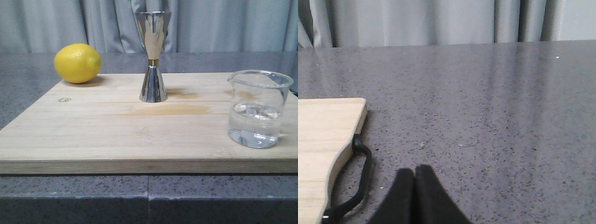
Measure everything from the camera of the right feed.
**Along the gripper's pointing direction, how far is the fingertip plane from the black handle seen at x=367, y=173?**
0.124 metres

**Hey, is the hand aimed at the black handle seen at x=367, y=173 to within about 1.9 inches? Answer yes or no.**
no

